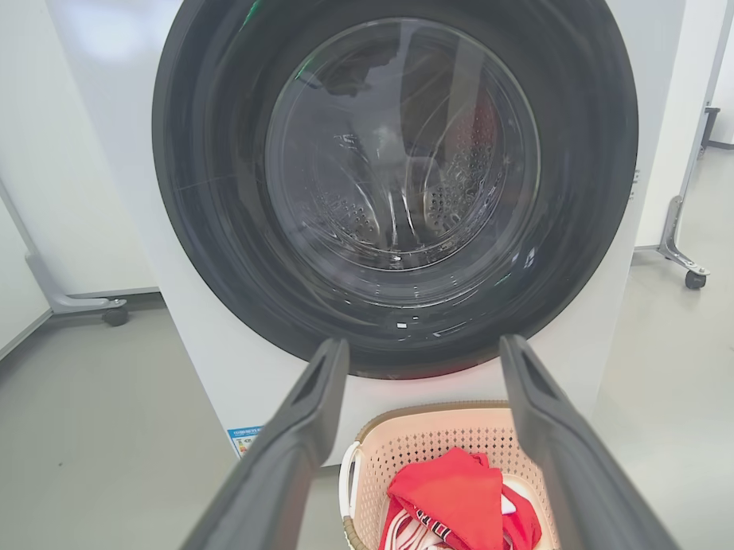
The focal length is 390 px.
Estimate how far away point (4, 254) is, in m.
0.80
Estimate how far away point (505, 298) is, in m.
0.45
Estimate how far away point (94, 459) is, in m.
0.65
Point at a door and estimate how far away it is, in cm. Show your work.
Position in the image: (210, 198)
Endpoints: (160, 189), (629, 189)
Apparent size = 629 - 160 = 469 px
Real size ≈ 44.8 cm
Depth = focal length × real size / apparent size = 390 × 44.8 / 469 = 37.3 cm
